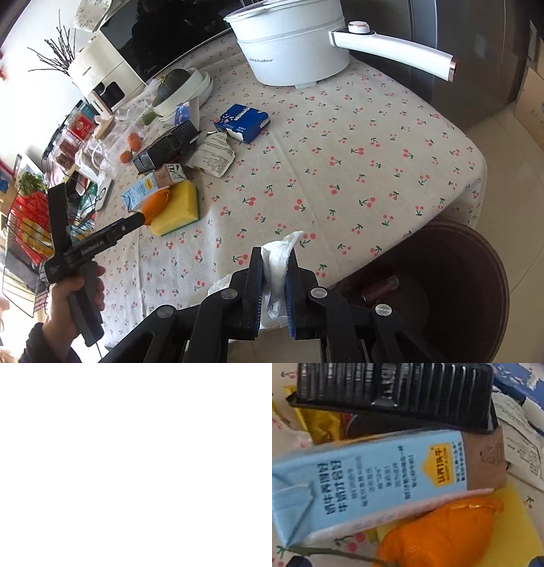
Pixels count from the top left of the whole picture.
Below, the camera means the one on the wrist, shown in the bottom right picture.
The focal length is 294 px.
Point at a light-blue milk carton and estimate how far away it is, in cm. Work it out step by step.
Position in the image: (365, 482)
Edge pixels: (361, 441), (386, 522)
Size in the image = √((386 − 361)² + (522 − 441)²) = 85 px
Physical size ≈ 3.5 cm
Depth = focal length × physical size / size in the image = 294 × 3.5 / 85 = 12.1 cm
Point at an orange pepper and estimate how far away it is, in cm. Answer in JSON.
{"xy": [432, 554], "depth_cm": 11.8}
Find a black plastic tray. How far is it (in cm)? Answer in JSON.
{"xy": [394, 377], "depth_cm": 12.8}
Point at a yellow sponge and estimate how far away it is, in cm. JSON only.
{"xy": [508, 544], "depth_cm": 15.5}
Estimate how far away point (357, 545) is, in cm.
16.2
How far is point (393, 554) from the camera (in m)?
0.12
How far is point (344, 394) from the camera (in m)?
0.14
